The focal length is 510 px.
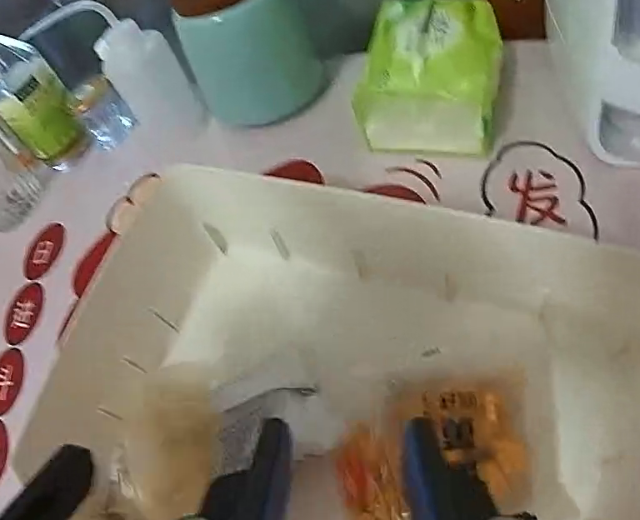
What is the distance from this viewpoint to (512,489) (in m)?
0.210

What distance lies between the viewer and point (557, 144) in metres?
0.358

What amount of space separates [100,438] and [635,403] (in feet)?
1.070

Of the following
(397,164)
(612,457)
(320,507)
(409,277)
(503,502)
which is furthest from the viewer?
(397,164)

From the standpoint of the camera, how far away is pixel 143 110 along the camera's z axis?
45.5cm

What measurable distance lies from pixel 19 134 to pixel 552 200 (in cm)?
51.9

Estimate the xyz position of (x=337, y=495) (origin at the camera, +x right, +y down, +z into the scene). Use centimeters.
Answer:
(0.9, 13.4, 26.8)

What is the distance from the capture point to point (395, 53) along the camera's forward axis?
353mm

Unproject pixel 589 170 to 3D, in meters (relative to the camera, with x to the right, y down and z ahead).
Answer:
(0.200, -0.070, 0.340)

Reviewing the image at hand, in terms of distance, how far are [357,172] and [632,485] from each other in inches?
11.60

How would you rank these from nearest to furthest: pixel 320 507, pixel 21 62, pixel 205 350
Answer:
pixel 320 507, pixel 205 350, pixel 21 62

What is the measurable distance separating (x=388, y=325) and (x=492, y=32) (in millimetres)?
249

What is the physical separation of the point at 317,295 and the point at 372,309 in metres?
0.040

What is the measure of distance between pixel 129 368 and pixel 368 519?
0.612 ft

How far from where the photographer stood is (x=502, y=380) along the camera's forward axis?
9.56 inches

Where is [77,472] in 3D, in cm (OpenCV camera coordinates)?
(-6.9, 5.8, 12.3)

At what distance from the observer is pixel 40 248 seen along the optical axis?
0.464 meters

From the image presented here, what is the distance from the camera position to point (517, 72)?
0.406m

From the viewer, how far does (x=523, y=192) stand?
1.133ft

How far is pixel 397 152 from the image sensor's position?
39.5cm

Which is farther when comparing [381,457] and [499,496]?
[381,457]

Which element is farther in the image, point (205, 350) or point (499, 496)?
point (205, 350)
